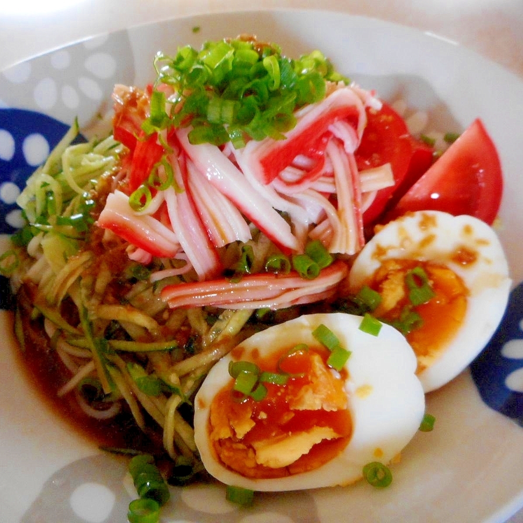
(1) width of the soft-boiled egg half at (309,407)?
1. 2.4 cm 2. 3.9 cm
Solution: 2. 3.9 cm
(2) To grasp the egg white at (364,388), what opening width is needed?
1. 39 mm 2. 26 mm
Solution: 1. 39 mm
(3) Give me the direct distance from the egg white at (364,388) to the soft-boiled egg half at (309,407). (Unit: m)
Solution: 0.014 m
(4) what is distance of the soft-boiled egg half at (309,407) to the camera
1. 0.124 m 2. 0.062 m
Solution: 1. 0.124 m
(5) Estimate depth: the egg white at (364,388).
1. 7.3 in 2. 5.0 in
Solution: 2. 5.0 in
